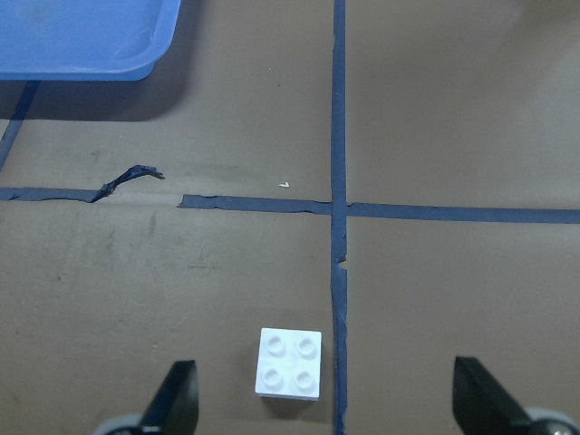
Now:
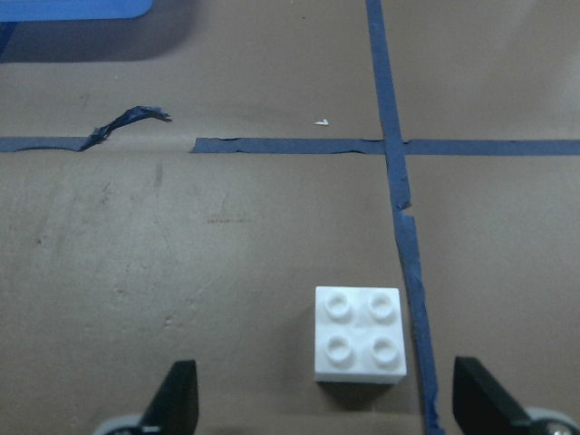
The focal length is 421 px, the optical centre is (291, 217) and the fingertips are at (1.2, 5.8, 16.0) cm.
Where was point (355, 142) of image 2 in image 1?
[309, 203]
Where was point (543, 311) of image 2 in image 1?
[433, 349]
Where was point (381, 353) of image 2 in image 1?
[302, 381]
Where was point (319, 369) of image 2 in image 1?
[258, 390]
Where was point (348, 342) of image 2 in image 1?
[280, 372]
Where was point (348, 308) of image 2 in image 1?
[282, 346]
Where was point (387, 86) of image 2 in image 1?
[340, 153]
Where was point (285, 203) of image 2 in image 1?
[249, 254]
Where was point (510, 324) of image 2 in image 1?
[407, 359]
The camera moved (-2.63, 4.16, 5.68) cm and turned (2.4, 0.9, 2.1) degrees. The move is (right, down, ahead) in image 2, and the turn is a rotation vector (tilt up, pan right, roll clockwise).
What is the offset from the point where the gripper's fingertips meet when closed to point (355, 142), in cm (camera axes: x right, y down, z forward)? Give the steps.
Match in image 1: (309, 203)
Lens distortion: small
Corrected for the turn = (309, 203) rotated by (-2.4, -0.9, -2.1) degrees = (302, 220)
Parallax in y = 220 − 142 = 78 px
Pixels from centre = 220 − 217 = 3 px
Depth = (focal length × move down − pixels from centre × move ahead) ÷ parallax = (421 × 4.16 − 3 × 5.68) ÷ 78 = (1751.36 − 17.04) ÷ 78 = 1734.32 ÷ 78 = 22.2 cm
Right of the camera = (x − centre x) × depth ÷ focal length = (355 − 291) × 22.2 ÷ 421 = 3.4 cm
Down from the camera = (y − centre y) × depth ÷ focal length = (142 − 217) × 22.2 ÷ 421 = -4.0 cm
From the fingertips = (right, down, depth) − fingertips = (3.4, -4.0, 22.2) − (1.2, 5.8, 16.0) = (2.2, -9.8, 6.2) cm
Between the fingers? no
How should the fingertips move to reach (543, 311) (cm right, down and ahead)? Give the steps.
Match in image 1: (433, 349)
Lens distortion: small
Corrected for the turn = (433, 349) rotated by (-2.4, -0.9, -2.1) degrees = (433, 363)
Parallax in x = 433 − 543 = -110 px
Pixels from centre = 433 − 291 = 142 px
Depth = (focal length × move right − pixels from centre × move ahead) ÷ parallax = (421 × (-2.63) − 142 × 5.68) ÷ (-110) = (-1107.23 − 806.56) ÷ (-110) = -1913.79 ÷ (-110) = 17.4 cm
Right of the camera = (x − centre x) × depth ÷ focal length = (543 − 291) × 17.4 ÷ 421 = 10.4 cm
Down from the camera = (y − centre y) × depth ÷ focal length = (311 − 217) × 17.4 ÷ 421 = 3.9 cm
From the fingertips = (right, down, depth) − fingertips = (10.4, 3.9, 17.4) − (1.2, 5.8, 16.0) = (9.2, -1.9, 1.4) cm
Between the fingers? no
